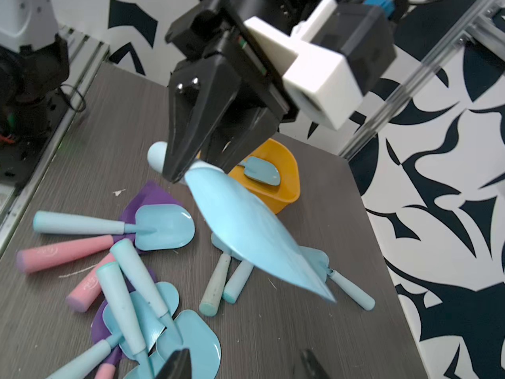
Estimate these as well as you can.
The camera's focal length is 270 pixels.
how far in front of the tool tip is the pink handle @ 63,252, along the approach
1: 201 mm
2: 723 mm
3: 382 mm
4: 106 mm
1
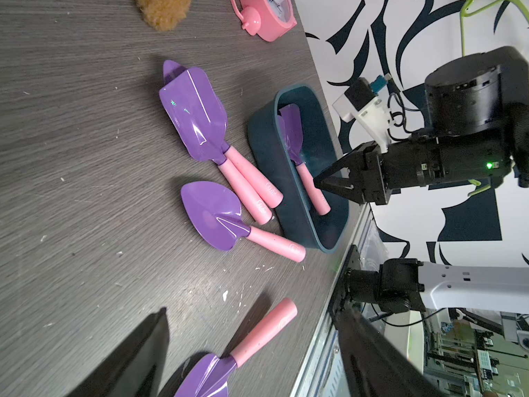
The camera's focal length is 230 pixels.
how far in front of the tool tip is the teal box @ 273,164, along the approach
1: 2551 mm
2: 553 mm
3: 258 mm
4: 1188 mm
3
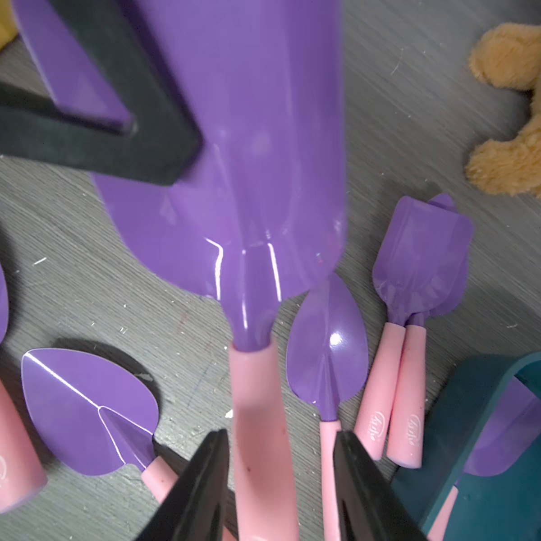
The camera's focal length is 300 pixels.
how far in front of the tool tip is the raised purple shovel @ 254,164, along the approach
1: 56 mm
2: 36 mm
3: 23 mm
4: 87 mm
3
